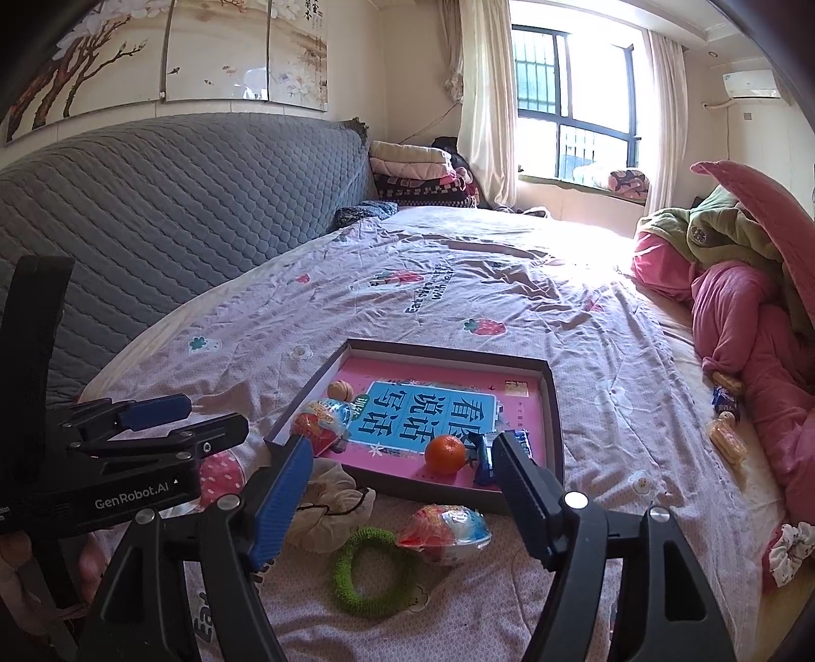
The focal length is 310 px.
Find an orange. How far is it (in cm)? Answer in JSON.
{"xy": [445, 456], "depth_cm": 28.5}
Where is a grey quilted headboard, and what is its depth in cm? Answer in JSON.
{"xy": [162, 210], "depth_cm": 56.5}
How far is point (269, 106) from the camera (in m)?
1.043
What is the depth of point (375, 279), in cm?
71.9
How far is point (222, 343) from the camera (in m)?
0.518
